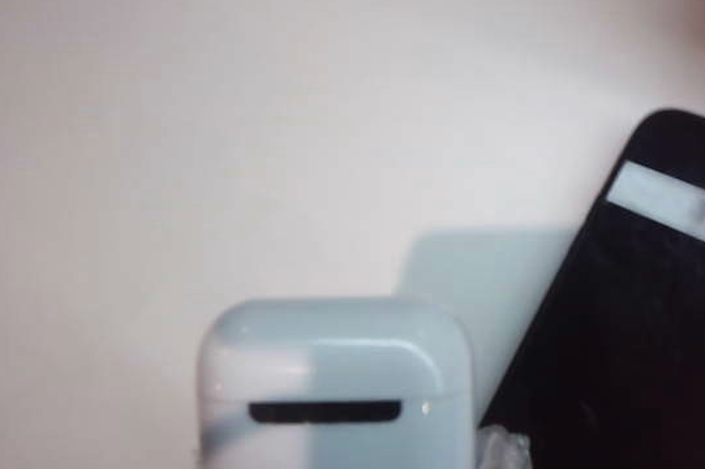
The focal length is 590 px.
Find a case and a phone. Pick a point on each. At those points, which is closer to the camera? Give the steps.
Case: at (336, 438), depth ≈ 8.7 cm
Phone: at (665, 366), depth ≈ 19.7 cm
Compare the depths: 8.7 < 19.7
Closer: case
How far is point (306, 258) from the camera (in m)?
0.251
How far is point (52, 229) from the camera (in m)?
0.285
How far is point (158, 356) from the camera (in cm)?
25.5
